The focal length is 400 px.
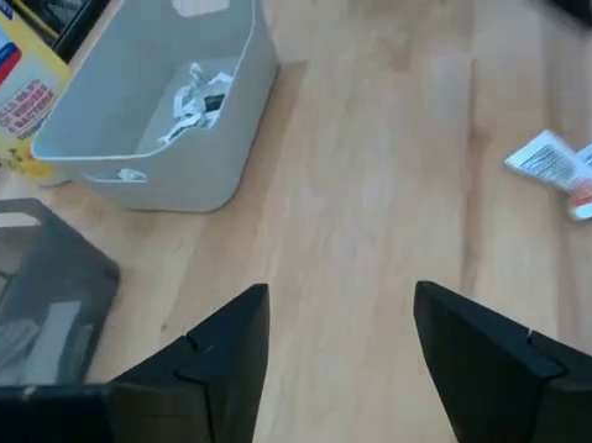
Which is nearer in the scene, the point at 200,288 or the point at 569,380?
the point at 569,380

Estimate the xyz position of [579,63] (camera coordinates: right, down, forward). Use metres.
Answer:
(0.196, -0.109, 0.272)

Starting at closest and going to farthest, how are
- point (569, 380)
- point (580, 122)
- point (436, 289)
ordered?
point (569, 380) → point (436, 289) → point (580, 122)

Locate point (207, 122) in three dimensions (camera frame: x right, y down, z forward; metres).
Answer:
(-0.076, -0.084, 0.344)

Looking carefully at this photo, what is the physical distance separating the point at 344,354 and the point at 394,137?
0.158 meters

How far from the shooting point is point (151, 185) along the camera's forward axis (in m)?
0.282

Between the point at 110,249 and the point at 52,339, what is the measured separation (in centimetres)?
9.1

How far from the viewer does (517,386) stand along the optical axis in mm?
63

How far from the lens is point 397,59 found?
1.088 ft

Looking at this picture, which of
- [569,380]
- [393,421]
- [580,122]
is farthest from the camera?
[580,122]

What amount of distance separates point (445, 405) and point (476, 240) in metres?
0.165

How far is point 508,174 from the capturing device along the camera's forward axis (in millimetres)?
248

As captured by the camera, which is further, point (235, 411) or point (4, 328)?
point (4, 328)

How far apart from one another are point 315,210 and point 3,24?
11.05 inches

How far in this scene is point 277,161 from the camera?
1.045 ft

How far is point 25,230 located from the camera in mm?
301

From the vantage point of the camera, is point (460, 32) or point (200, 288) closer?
point (200, 288)

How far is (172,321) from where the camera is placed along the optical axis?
27.5cm

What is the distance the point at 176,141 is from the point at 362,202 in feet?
0.418

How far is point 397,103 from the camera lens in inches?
12.12

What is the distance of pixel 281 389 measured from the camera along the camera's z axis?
22.8cm

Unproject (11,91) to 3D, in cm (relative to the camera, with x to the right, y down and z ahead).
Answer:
(-22.8, -10.4, 32.3)

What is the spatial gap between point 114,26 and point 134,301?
24.5 centimetres
